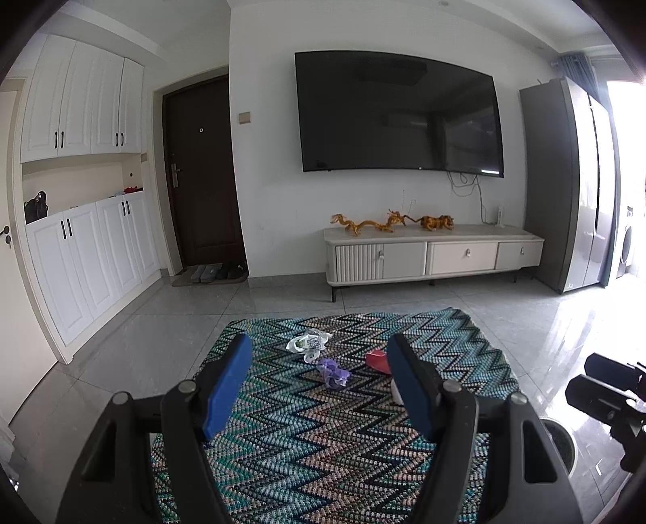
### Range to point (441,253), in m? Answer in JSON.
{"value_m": 1.48}

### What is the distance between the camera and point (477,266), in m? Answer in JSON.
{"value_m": 1.52}

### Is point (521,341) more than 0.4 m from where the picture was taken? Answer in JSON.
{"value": true}

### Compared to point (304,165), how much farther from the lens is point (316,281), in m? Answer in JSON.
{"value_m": 0.37}

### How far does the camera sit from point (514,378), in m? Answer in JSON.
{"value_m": 0.31}

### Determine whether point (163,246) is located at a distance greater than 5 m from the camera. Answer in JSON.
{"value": false}

